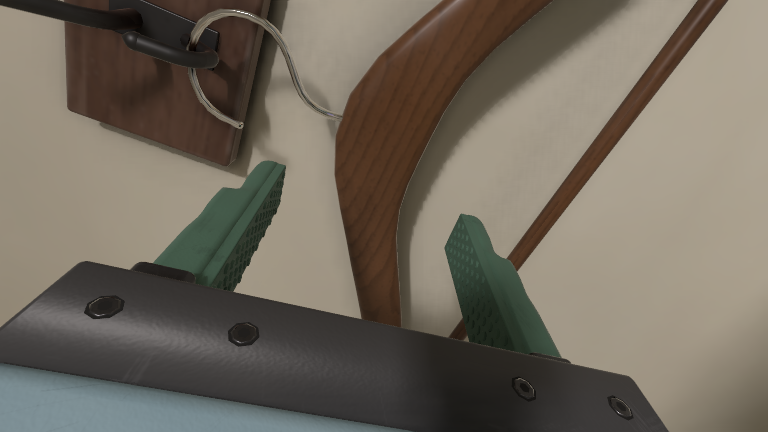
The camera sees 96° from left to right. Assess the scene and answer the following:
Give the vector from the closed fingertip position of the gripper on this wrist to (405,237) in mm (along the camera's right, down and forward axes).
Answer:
(23, 21, 130)

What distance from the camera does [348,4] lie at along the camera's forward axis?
7.99 inches

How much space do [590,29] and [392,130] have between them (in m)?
0.138

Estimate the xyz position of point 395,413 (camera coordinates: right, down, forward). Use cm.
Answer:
(0.2, 3.0, 5.2)

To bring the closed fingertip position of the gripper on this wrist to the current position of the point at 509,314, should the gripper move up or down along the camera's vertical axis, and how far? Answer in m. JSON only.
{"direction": "down", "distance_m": 0.032}

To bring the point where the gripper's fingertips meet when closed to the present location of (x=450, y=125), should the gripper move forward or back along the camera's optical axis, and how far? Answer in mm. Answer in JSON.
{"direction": "forward", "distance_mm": 85}

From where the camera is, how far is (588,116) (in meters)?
0.235

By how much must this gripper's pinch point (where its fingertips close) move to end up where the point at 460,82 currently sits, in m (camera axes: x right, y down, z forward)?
(0.045, -0.066, 0.026)

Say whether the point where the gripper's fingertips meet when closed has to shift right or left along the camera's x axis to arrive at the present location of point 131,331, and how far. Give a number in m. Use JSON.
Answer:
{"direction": "left", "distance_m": 0.031}

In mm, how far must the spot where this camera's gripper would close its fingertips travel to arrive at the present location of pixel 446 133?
114

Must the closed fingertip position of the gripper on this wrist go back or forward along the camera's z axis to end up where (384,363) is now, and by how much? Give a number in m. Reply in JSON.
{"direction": "back", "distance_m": 0.093}

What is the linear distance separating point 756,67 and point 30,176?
50.2cm

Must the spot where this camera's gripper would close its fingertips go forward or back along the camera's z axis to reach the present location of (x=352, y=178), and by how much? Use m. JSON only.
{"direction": "forward", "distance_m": 0.050}

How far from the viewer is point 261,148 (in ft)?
0.806

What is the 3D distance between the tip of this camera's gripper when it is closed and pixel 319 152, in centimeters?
11.1

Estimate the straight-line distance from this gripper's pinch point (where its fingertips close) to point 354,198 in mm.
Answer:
59

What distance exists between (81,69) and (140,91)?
1.29 inches

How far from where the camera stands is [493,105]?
0.759ft

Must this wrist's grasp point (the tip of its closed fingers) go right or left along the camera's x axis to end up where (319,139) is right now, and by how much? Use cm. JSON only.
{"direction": "left", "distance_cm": 3.9}

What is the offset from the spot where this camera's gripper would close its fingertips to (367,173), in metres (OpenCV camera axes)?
(-0.004, -0.022, 0.049)
